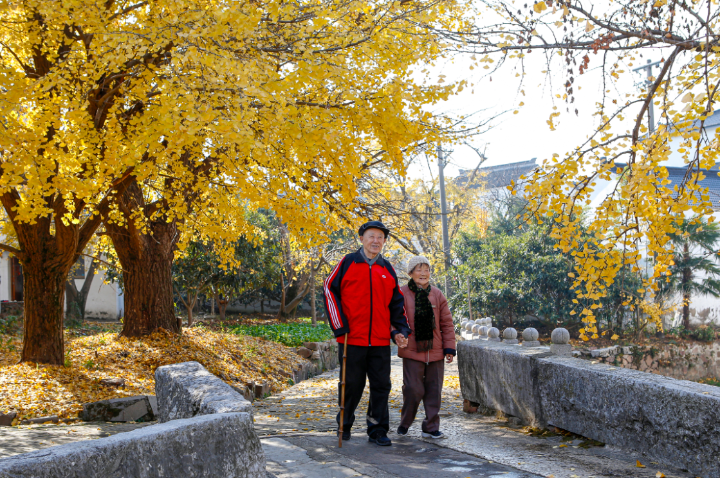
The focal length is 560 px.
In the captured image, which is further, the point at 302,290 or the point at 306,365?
the point at 302,290

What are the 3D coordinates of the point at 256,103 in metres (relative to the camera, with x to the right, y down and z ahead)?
(-1.06, -1.38, 5.75)

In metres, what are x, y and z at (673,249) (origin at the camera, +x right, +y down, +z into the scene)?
(3.29, 0.11, 5.91)

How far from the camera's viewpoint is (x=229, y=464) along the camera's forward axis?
2561mm

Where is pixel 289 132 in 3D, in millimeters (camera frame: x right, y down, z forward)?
(-635, -971, 5105)

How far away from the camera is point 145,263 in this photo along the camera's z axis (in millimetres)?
10141

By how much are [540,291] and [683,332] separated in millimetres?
3926

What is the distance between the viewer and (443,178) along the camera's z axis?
17.9 m

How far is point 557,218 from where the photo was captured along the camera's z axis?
5250 millimetres

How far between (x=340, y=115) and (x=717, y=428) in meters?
4.29

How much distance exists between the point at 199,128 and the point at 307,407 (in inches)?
152

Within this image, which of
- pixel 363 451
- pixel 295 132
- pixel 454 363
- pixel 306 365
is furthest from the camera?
pixel 454 363

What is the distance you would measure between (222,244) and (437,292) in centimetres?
635

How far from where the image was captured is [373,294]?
4551 mm

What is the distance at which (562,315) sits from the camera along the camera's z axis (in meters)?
16.9

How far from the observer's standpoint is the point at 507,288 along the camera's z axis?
1747 centimetres

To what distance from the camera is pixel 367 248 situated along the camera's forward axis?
15.1ft

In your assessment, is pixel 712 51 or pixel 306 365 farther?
pixel 306 365

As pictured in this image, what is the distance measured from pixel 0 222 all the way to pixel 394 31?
312 inches

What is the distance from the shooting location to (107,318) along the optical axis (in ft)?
68.5

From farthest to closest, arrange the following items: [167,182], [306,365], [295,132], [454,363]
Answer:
[454,363]
[306,365]
[167,182]
[295,132]

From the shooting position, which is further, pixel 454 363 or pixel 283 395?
pixel 454 363

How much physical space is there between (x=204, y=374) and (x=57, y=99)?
138 inches
